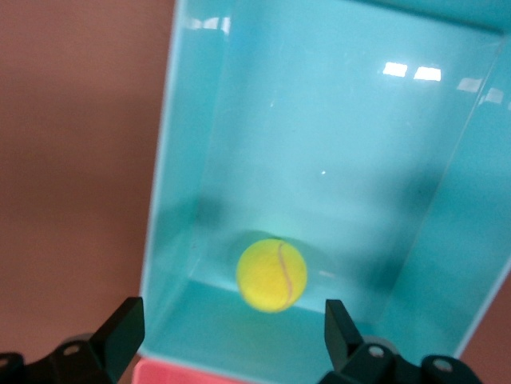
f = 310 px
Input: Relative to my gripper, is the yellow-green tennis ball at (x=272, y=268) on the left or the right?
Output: right
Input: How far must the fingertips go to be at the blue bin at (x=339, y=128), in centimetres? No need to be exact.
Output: around 18 centimetres
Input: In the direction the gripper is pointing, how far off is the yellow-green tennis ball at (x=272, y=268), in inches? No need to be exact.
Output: around 4 inches
